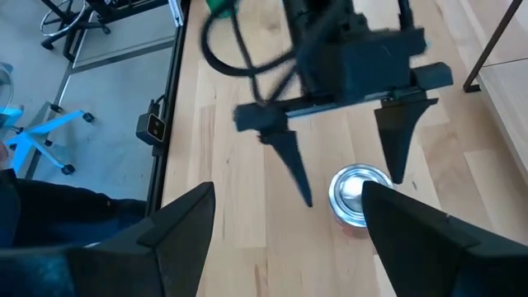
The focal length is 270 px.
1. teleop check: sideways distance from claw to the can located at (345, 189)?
Probably 72 mm right.
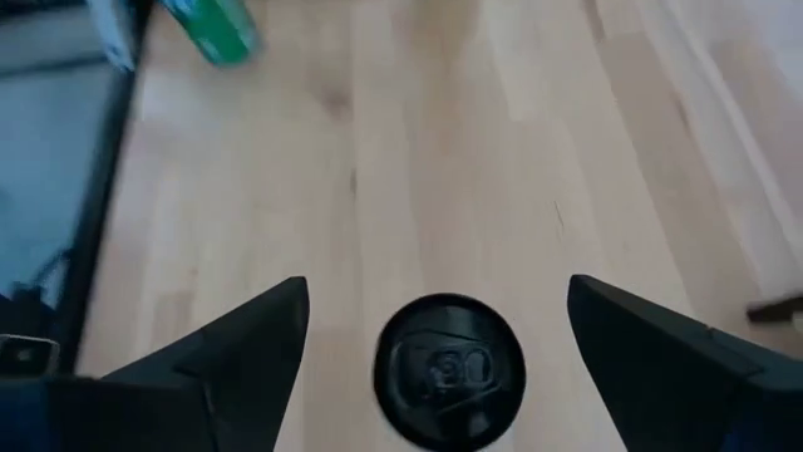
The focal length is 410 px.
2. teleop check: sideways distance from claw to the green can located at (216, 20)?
Probably 184 mm left.
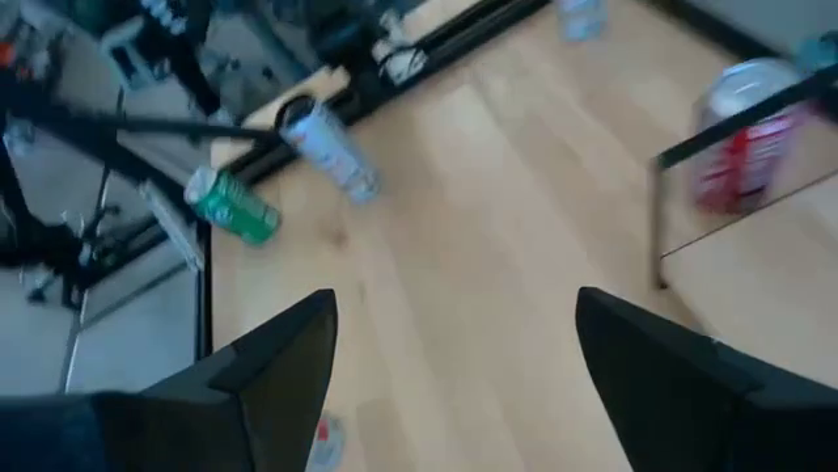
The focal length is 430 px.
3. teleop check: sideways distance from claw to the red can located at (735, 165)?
Probably 238 mm right.
